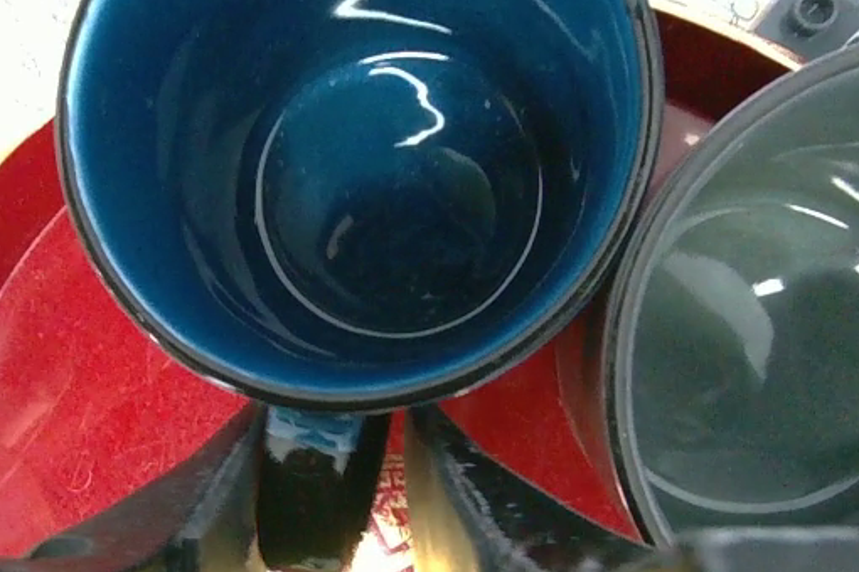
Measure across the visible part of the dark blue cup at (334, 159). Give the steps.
Actual span ≈ 8.7 cm
Edges: (61, 159), (652, 159)
Apparent span = 652 − 61 = 591 px
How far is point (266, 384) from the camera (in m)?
0.107
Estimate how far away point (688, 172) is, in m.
0.093
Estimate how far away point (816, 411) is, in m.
0.167
